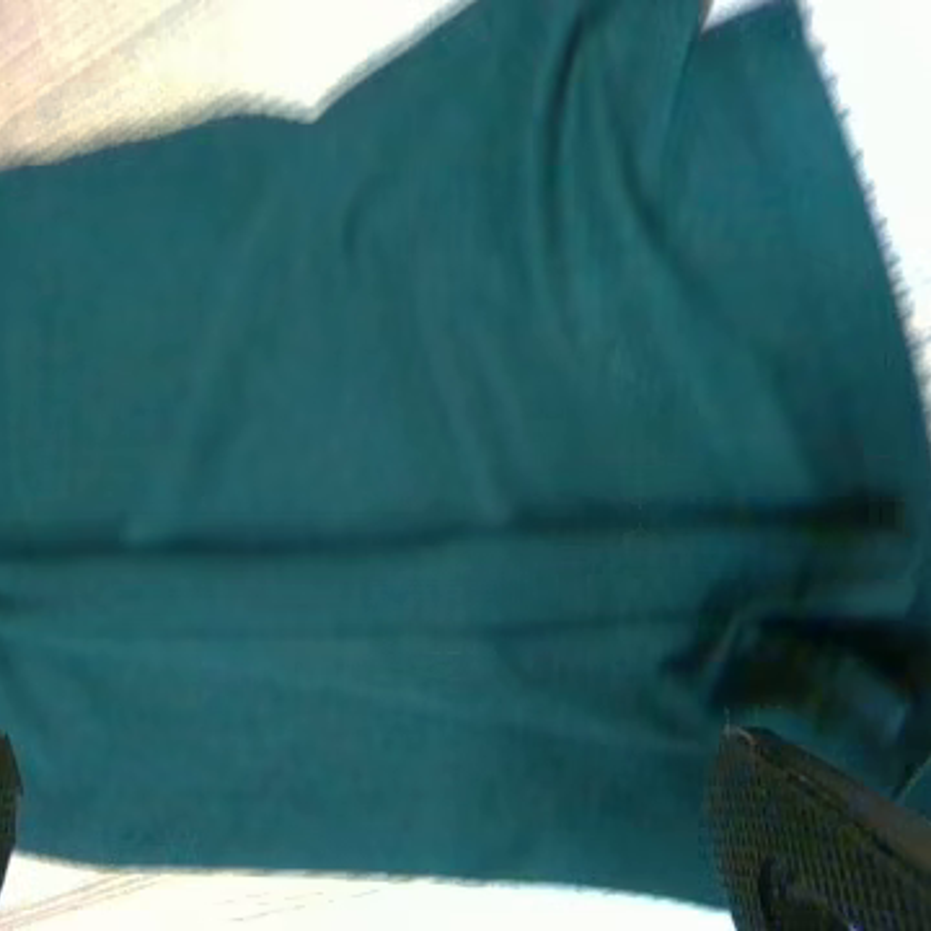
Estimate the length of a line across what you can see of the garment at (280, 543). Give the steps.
True span ≈ 27.0 cm
Endpoints: (280, 122), (280, 867)
Span in pixels = 867 - 122 = 745 px
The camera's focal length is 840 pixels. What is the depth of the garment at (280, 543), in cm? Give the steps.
Depth = focal length * true span / span in pixels = 840 * 27.0 / 745 = 30.4 cm
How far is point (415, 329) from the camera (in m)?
0.274
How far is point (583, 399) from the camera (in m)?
0.257
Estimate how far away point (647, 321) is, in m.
0.247
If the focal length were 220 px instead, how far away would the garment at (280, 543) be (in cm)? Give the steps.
Depth = focal length * true span / span in pixels = 220 * 27.0 / 745 = 8.0 cm
